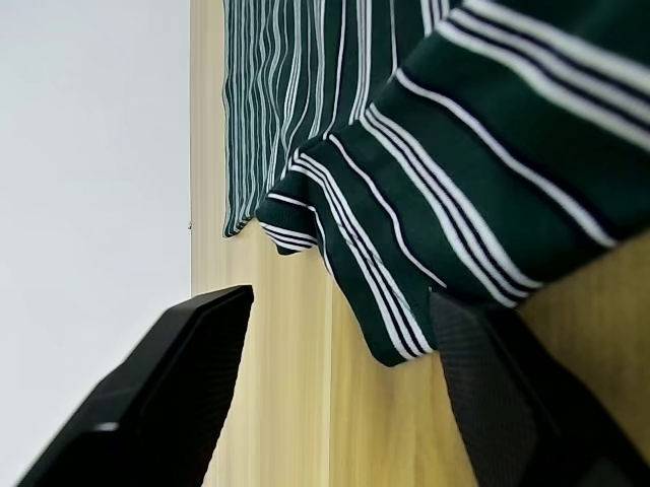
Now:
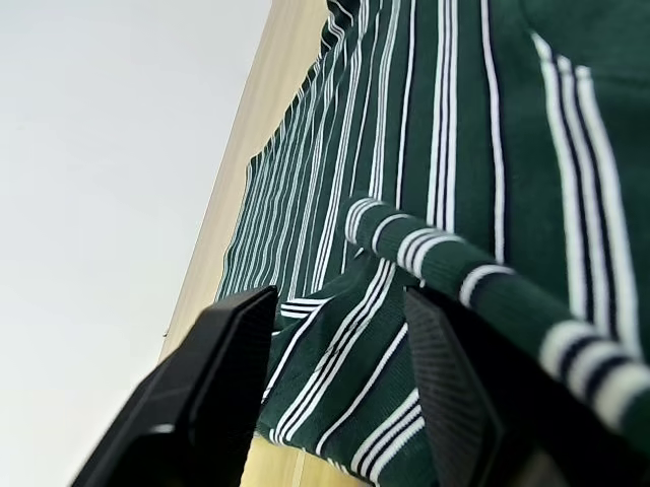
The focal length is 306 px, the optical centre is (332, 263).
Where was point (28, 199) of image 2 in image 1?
[55, 115]
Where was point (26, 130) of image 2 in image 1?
[28, 44]
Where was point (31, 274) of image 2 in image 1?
[86, 188]
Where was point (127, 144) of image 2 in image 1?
[123, 37]
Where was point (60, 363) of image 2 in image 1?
[139, 263]
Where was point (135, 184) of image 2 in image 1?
[144, 81]
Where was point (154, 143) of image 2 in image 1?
[148, 30]
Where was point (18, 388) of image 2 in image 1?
[112, 286]
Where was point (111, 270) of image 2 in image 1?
[152, 175]
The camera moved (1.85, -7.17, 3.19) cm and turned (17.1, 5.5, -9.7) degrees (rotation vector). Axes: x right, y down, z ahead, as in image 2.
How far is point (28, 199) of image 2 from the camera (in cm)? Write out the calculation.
Same point in image 1: (55, 115)
Lens distortion: small
With the camera's turn undone = (55, 115) rotated by (-17.1, -5.5, 9.7) degrees = (56, 164)
Shift in y = 164 - 199 = -35 px
Pixels from centre = 164 - 263 = -99 px
Depth = (focal length · move down - pixels from centre · move ahead) / shift = (306 · (-7.17) - (-99) · 3.19) / (-35) = (-2194.02 - (-315.81)) / (-35) = -1878.21 / (-35) = 53.7 cm
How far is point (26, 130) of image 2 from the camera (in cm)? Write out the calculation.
Same point in image 1: (28, 44)
Lens distortion: too large to triangulate
Depth by eye ≈ 52.7 cm
